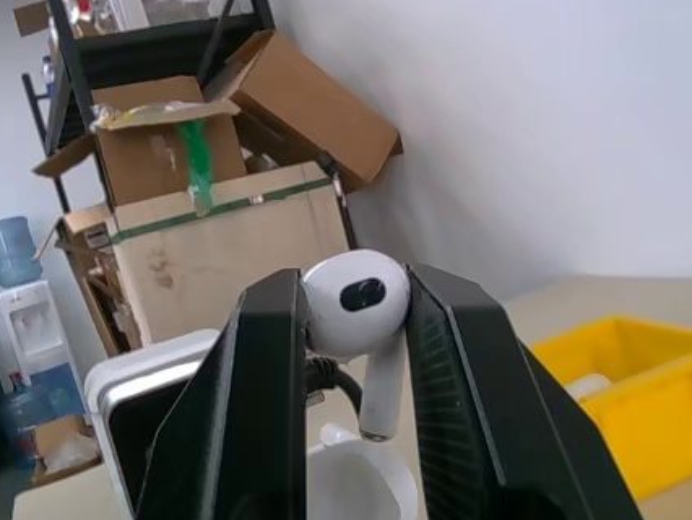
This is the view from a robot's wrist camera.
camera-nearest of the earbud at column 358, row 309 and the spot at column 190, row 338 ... the earbud at column 358, row 309
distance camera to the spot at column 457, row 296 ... 85 mm
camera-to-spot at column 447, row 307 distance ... 79 mm
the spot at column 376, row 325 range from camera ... 96 mm
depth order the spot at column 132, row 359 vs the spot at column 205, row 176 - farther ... the spot at column 205, row 176
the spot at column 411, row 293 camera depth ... 97 mm
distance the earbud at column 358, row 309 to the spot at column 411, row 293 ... 9 mm
